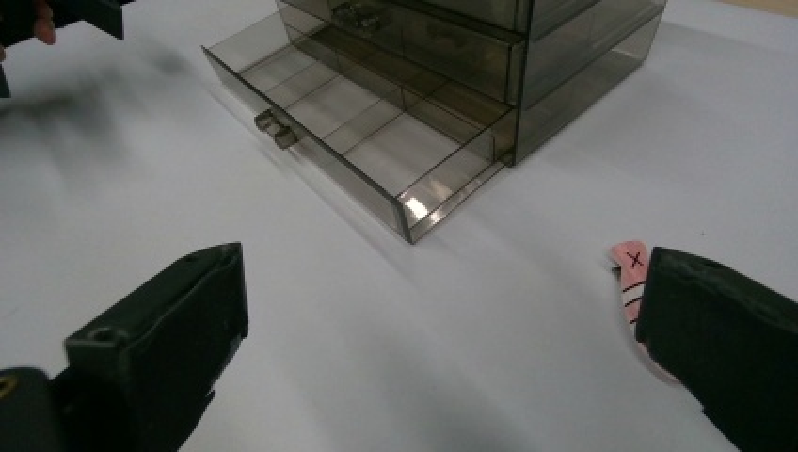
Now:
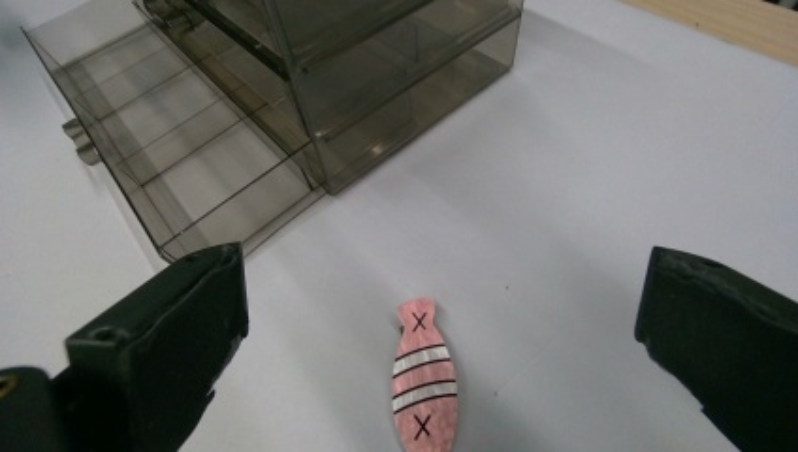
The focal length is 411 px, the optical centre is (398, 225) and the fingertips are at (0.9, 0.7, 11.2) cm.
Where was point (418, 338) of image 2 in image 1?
[638, 274]
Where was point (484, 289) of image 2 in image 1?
[681, 235]
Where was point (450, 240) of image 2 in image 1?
[633, 198]
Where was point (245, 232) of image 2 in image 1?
[443, 196]
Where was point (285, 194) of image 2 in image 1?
[470, 167]
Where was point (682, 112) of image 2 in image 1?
out of view
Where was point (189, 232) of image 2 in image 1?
[406, 194]
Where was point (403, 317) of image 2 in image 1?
[618, 257]
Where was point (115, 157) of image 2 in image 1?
[311, 137]
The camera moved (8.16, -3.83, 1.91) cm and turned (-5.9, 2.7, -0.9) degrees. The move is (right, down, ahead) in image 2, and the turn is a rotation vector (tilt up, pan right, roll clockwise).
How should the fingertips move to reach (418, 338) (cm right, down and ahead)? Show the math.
Same point in image 1: (638, 274)
Lens distortion: small
Without the rotation = (638, 274) rotated by (5.9, -2.7, 0.9) degrees = (611, 234)
Shift in x = 611 - 418 = 193 px
Pixels from centre = 611 - 398 = 213 px
Depth = (focal length * move right - pixels from centre * move ahead) / shift = (411 * 8.16 - 213 * 1.91) / 193 = (3353.76 - 406.83) / 193 = 2946.93 / 193 = 15.3 cm
Right of the camera = (x - centre x) * depth / focal length = (418 - 398) * 15.3 / 411 = 0.7 cm
Down from the camera = (y - centre y) * depth / focal length = (338 - 225) * 15.3 / 411 = 4.2 cm
Offset = (right, down, depth) - fingertips = (0.7, 4.2, 15.3) - (0.9, 0.7, 11.2) = (-0.2, 3.5, 4.1) cm
Between the fingers? no
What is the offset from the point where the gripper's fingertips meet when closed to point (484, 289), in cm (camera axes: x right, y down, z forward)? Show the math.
Same point in image 1: (681, 235)
Lens distortion: small
Without the rotation = (681, 235) rotated by (5.9, -2.7, 0.9) degrees = (654, 197)
Shift in x = 654 - 484 = 170 px
Pixels from centre = 654 - 398 = 256 px
Depth = (focal length * move right - pixels from centre * move ahead) / shift = (411 * 8.16 - 256 * 1.91) / 170 = (3353.76 - 488.96) / 170 = 2864.8 / 170 = 16.9 cm
Right of the camera = (x - centre x) * depth / focal length = (484 - 398) * 16.9 / 411 = 3.5 cm
Down from the camera = (y - centre y) * depth / focal length = (289 - 225) * 16.9 / 411 = 2.6 cm
Offset = (right, down, depth) - fingertips = (3.5, 2.6, 16.9) - (0.9, 0.7, 11.2) = (2.6, 1.9, 5.7) cm
Between the fingers? no
